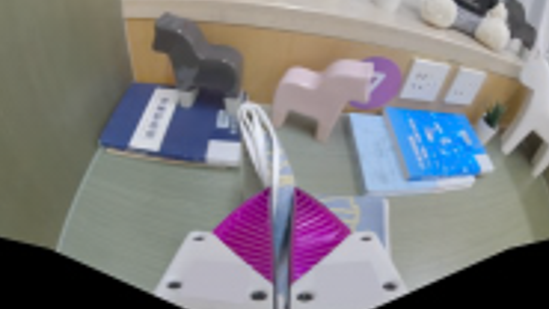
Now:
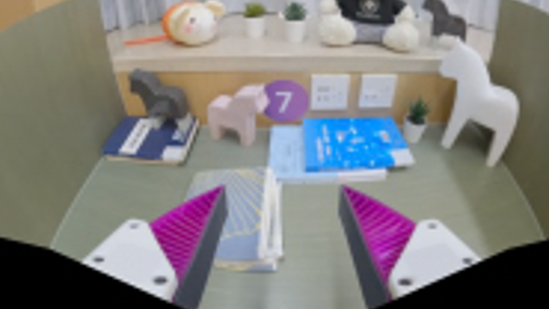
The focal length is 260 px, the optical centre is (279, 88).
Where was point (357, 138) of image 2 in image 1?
[445, 138]
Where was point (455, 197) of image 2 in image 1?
[518, 206]
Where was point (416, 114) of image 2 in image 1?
[493, 117]
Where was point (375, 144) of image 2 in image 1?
[461, 146]
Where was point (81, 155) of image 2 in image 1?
[70, 153]
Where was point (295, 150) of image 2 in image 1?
[386, 149]
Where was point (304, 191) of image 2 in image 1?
[406, 206]
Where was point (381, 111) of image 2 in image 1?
[460, 108]
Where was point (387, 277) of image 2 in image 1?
out of view
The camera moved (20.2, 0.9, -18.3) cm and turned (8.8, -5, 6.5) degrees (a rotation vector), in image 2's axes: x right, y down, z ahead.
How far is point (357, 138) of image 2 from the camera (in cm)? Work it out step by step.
In image 1: (445, 138)
Lens distortion: too large to triangulate
Depth ≈ 57.0 cm
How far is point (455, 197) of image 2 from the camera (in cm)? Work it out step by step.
In image 1: (518, 206)
Lens distortion: too large to triangulate
Depth ≈ 40.9 cm
